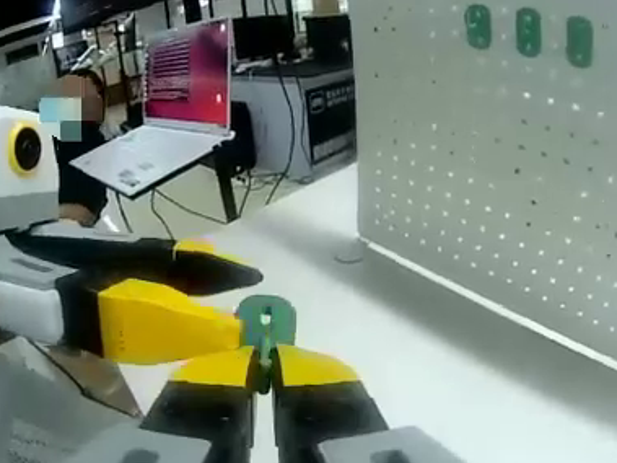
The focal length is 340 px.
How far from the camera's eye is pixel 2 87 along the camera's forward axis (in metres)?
3.345

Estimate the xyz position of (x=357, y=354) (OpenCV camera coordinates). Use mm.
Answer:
(57, 137, 364)

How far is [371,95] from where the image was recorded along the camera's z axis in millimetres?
397

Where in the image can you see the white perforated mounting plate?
(565, 193)

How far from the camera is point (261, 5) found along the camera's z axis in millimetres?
4178

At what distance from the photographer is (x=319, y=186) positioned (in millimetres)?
711

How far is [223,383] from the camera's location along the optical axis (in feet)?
0.268

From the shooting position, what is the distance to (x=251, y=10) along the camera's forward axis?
430.4 cm

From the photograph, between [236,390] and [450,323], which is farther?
[450,323]

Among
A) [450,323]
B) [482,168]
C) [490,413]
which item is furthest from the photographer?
[450,323]

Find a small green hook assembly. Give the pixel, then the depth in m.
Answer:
[266,320], 0.141 m

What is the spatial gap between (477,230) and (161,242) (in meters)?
0.334

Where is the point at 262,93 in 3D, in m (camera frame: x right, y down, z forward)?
(-0.316, -0.992, 2.333)

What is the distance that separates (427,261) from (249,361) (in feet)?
1.289

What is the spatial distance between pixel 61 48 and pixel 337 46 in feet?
13.568

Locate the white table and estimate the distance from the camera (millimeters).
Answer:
(500,405), 281 millimeters

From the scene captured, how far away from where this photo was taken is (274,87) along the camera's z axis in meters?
2.251

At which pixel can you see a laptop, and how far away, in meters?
(166,144), 0.670 meters

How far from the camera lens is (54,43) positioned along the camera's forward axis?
3749 mm

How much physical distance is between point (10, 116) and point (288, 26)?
3.017 m

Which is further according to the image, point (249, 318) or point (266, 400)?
point (266, 400)
